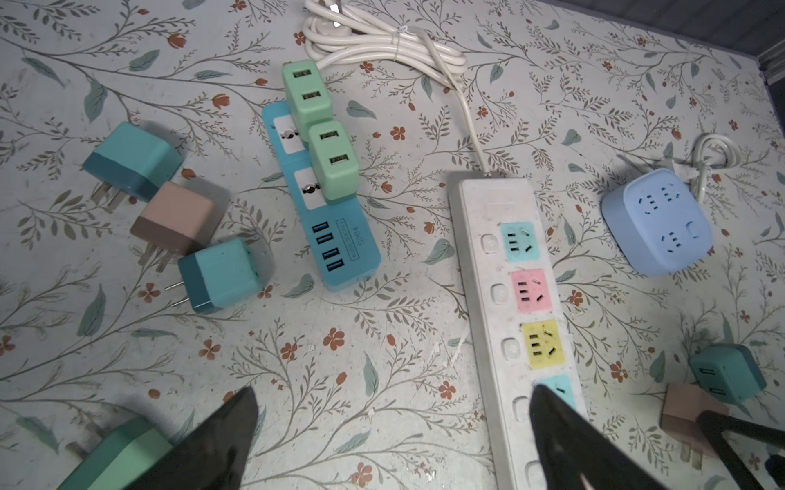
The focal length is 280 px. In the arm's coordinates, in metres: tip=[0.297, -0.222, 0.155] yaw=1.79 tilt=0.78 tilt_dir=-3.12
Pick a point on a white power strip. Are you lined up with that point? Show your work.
White power strip: at (521, 337)
Where the gripper would land if lowered vertically: (356, 363)
Gap right in the picture ~ 0.133 m
Gap up in the picture ~ 0.019 m
Picture right, in the arm's axes = (cos(yaw), sin(yaw)) = (cos(1.79), sin(1.79)) = (-0.217, 0.976)
Picture up, in the arm's axes = (-sin(yaw), cos(yaw)) = (-0.976, -0.217)
Move = gap right * picture right + gap up * picture up = 0.133 * (-0.217, 0.976) + 0.019 * (-0.976, -0.217) = (-0.047, 0.126) m
Goal = tip + move = (0.297, -0.222) + (-0.047, 0.126) = (0.250, -0.096) m
Distance to move = sqrt((-0.047)**2 + 0.126**2) = 0.134 m
Lined up (within 0.02 m)? 0.134 >= 0.02, so no
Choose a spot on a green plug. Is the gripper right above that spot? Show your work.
Green plug: at (309, 101)
Where the gripper would land if lowered vertically: (356, 363)
Gap right in the picture ~ -0.045 m
Gap up in the picture ~ 0.169 m
Picture right, in the arm's axes = (cos(yaw), sin(yaw)) = (cos(1.79), sin(1.79)) = (-0.217, 0.976)
Picture up, in the arm's axes = (-sin(yaw), cos(yaw)) = (-0.976, -0.217)
Move = gap right * picture right + gap up * picture up = -0.045 * (-0.217, 0.976) + 0.169 * (-0.976, -0.217) = (-0.155, -0.081) m
Goal = tip + move = (0.297, -0.222) + (-0.155, -0.081) = (0.142, -0.303) m
Distance to move = sqrt((-0.155)**2 + (-0.081)**2) = 0.175 m
Lined up (within 0.02 m)? 0.175 >= 0.02, so no
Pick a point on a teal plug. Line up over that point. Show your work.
Teal plug: at (135, 162)
Where the gripper would land if lowered vertically: (356, 363)
Gap right in the picture ~ -0.174 m
Gap up in the picture ~ 0.139 m
Picture right, in the arm's axes = (cos(yaw), sin(yaw)) = (cos(1.79), sin(1.79)) = (-0.217, 0.976)
Picture up, in the arm's axes = (-sin(yaw), cos(yaw)) = (-0.976, -0.217)
Move = gap right * picture right + gap up * picture up = -0.174 * (-0.217, 0.976) + 0.139 * (-0.976, -0.217) = (-0.098, -0.200) m
Goal = tip + move = (0.297, -0.222) + (-0.098, -0.200) = (0.199, -0.422) m
Distance to move = sqrt((-0.098)**2 + (-0.200)**2) = 0.223 m
Lined up before moving (within 0.02 m)? 0.223 >= 0.02, so no
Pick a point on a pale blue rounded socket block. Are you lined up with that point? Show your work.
Pale blue rounded socket block: at (658, 223)
Where the gripper would land if lowered vertically: (356, 363)
Gap right in the picture ~ 0.309 m
Gap up in the picture ~ 0.125 m
Picture right, in the arm's axes = (cos(yaw), sin(yaw)) = (cos(1.79), sin(1.79)) = (-0.217, 0.976)
Picture up, in the arm's axes = (-sin(yaw), cos(yaw)) = (-0.976, -0.217)
Move = gap right * picture right + gap up * picture up = 0.309 * (-0.217, 0.976) + 0.125 * (-0.976, -0.217) = (-0.189, 0.274) m
Goal = tip + move = (0.297, -0.222) + (-0.189, 0.274) = (0.108, 0.052) m
Distance to move = sqrt((-0.189)**2 + 0.274**2) = 0.333 m
Lined up (within 0.02 m)? 0.333 >= 0.02, so no
